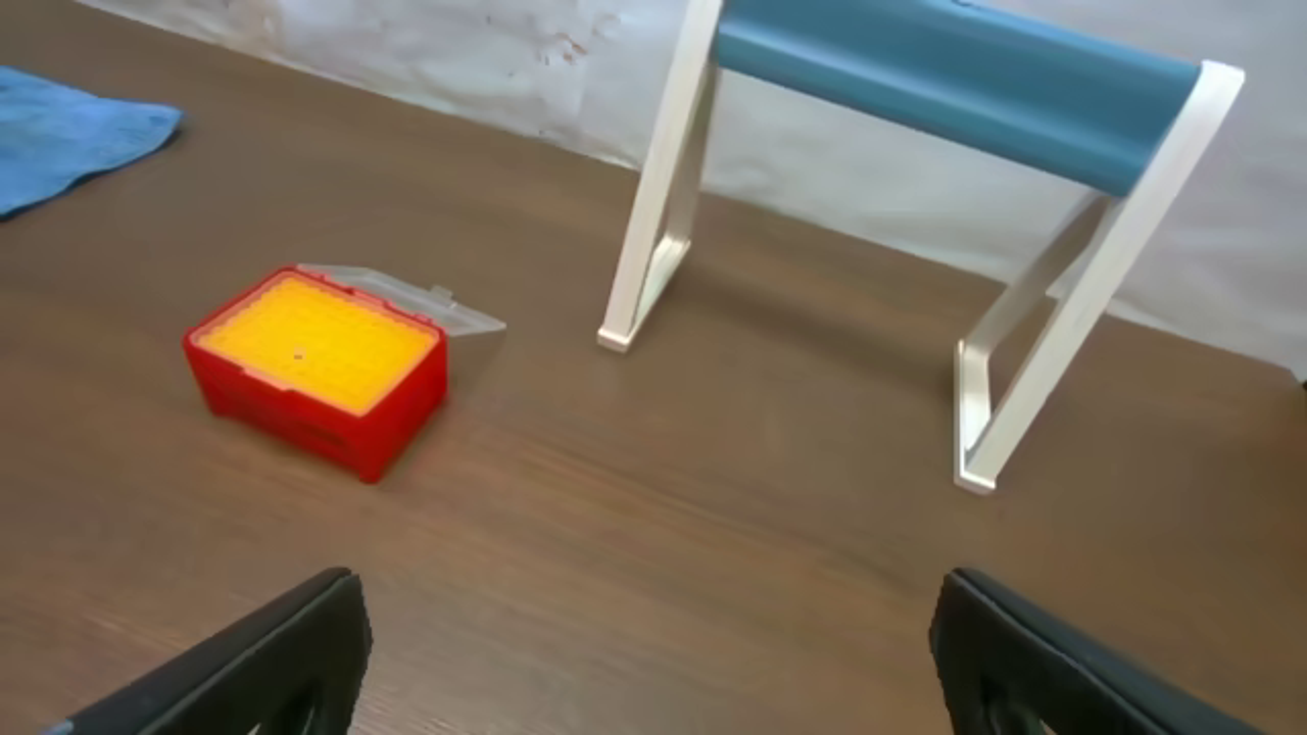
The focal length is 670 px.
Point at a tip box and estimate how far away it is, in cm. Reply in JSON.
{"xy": [317, 368], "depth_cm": 37.9}
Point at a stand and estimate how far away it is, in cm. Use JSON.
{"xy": [922, 123], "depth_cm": 40.0}
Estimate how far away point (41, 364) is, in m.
0.41
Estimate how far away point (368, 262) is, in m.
0.54
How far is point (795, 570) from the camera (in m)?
0.41
